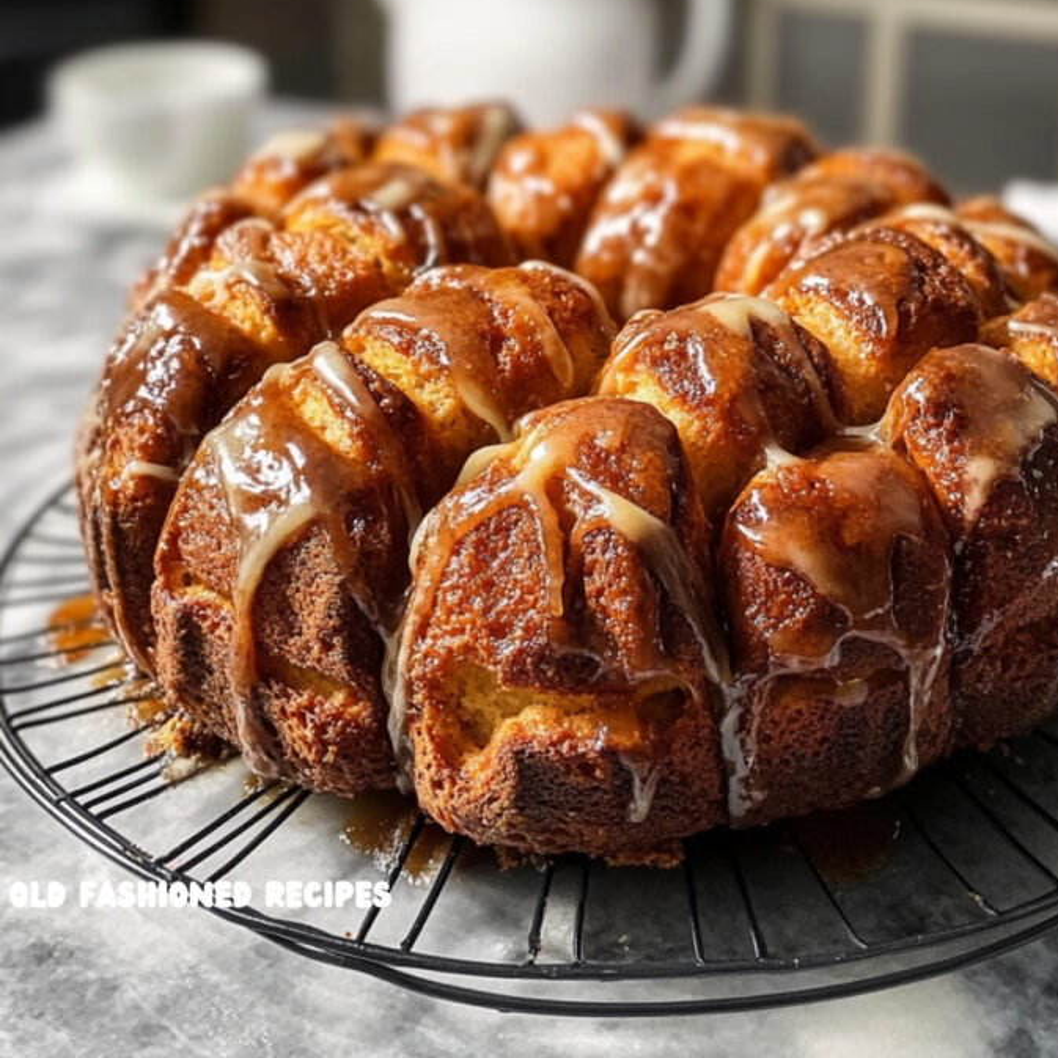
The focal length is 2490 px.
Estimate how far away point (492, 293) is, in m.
0.661
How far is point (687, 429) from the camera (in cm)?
63.2
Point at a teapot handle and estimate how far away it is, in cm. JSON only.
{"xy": [698, 8], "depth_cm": 108.5}
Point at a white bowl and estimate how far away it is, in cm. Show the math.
Pixel: (159, 112)
Edge pixels: (55, 117), (253, 109)
Apparent size = sqrt((253 - 55)^2 + (117 - 109)^2) = 198 px
True size ≈ 8.2 cm
Distance = focal length * true size / apparent size = 2490 * 8.2 / 198 = 103.1 cm
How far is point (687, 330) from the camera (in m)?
0.643
